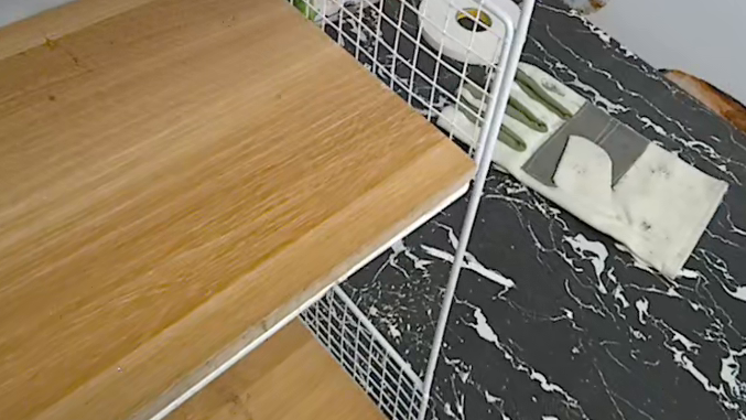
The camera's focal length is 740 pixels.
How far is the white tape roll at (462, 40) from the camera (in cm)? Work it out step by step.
Actual size ≈ 10.0 cm
Edges: (418, 7), (504, 36)
Apparent size = √((504 - 418)² + (36 - 7)²) = 91 px
Distance = focal length · actual size / apparent size = 740 · 10.0 / 91 = 81.3 cm
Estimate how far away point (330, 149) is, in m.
0.31
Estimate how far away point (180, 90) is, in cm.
32.2
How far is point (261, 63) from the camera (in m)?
0.34
